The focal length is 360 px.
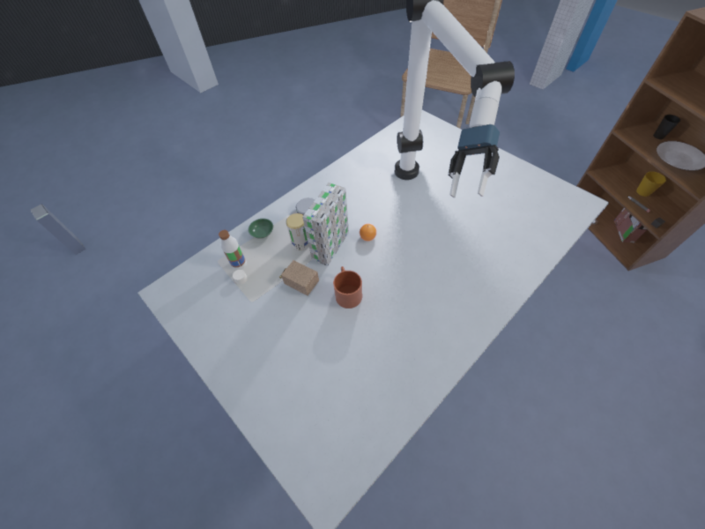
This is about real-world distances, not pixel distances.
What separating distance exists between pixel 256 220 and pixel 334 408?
709mm

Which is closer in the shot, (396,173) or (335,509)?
(335,509)

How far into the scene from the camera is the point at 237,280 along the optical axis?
116.8cm

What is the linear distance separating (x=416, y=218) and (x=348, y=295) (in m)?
0.445

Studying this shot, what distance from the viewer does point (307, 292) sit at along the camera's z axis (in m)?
1.133

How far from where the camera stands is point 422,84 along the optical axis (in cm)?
114.3

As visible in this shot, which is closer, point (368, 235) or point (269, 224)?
point (368, 235)

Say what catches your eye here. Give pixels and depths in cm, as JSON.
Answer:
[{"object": "box", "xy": [327, 223], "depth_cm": 108.2}, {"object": "can", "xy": [297, 232], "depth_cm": 117.3}, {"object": "bottle", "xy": [232, 250], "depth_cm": 113.5}, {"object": "bowl", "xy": [261, 228], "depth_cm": 131.4}]

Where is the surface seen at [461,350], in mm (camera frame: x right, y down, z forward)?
(310, 245, 1033)

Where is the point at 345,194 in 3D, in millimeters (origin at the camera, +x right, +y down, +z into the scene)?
(-23, -218, 1129)

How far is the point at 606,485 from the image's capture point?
1378mm

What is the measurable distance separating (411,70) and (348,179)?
46.8cm

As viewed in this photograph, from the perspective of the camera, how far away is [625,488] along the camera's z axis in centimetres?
137.1

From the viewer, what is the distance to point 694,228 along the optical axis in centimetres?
173.3

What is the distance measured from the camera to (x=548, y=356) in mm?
1668

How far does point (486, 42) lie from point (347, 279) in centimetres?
196.1

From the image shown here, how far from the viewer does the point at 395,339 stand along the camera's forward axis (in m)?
1.058
